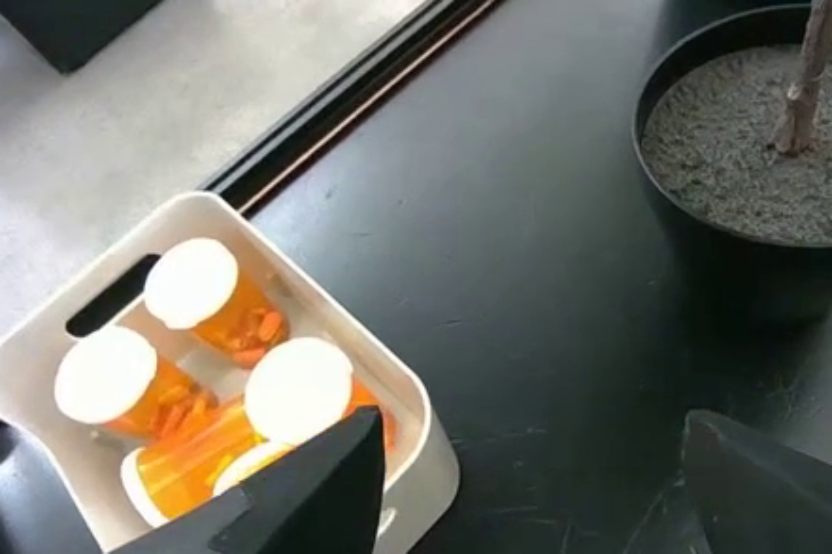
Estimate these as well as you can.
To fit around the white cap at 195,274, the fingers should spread 46 mm.
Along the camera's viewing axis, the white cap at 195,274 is 296 mm out.
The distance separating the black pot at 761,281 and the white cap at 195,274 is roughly 256 mm.
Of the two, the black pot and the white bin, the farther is the white bin.
